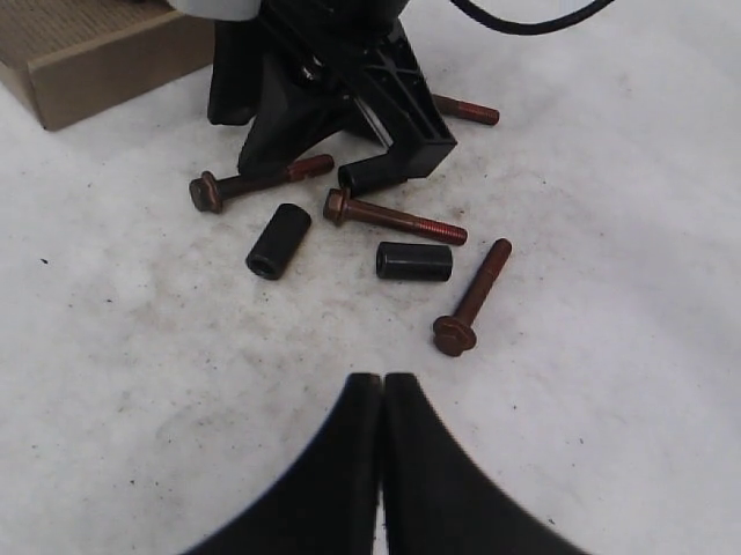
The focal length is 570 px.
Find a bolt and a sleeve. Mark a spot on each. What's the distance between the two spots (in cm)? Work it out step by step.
Bolt: pixel (471, 297), depth ≈ 26.9 cm
Sleeve: pixel (412, 259), depth ≈ 26.7 cm
Gap across the image ≈ 3.3 cm
Depth gap = 26.9 − 26.7 = 0.2 cm
Straight-line distance = √(gap across the image² + depth gap²) = √(3.3² + 0.2²) = 3.3 cm
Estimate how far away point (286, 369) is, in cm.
24.1
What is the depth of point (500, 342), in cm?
27.0
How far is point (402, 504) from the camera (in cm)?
7.2
